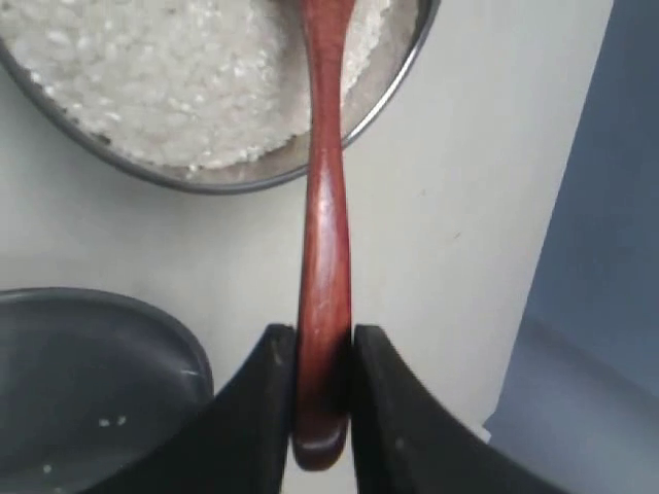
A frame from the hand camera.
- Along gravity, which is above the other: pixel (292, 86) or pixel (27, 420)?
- Pixel (292, 86) is higher.
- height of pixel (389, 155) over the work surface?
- It's 0.0 cm up.
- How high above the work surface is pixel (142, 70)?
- Its height is 6.1 cm.
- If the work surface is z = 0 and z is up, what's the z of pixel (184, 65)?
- Its height is 5.9 cm.
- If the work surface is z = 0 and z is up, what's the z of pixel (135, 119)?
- It's 6.1 cm up.
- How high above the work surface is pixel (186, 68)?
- Its height is 5.9 cm.
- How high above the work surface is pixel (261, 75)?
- It's 5.7 cm up.
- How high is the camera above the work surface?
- It's 17.4 cm up.
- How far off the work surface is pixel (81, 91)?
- Its height is 6.1 cm.
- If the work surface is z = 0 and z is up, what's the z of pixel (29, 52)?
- It's 6.0 cm up.
